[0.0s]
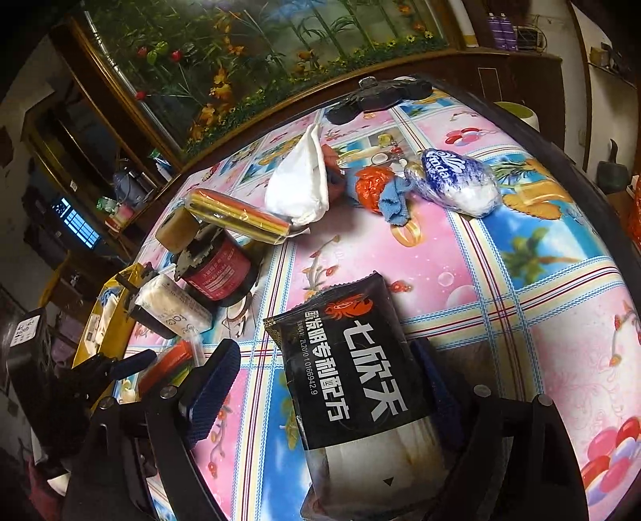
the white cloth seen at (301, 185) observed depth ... 16.9 centimetres
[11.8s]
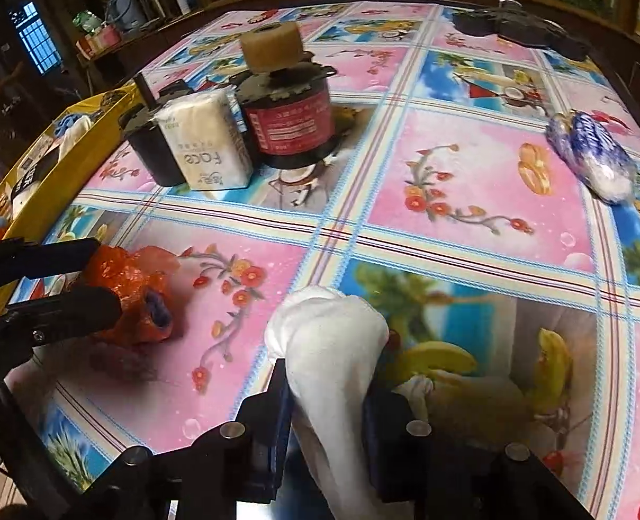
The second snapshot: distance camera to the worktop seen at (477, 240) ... 15.4 centimetres
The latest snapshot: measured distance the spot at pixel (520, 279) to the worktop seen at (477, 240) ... 3.0 centimetres
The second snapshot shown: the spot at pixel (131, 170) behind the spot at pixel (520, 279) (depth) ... 12.1 centimetres
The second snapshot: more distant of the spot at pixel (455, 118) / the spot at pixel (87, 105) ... The spot at pixel (87, 105)
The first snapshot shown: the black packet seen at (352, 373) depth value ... 9.4 centimetres
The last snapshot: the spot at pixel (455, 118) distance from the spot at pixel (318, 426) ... 22.9 centimetres
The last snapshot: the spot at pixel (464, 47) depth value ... 30.5 centimetres
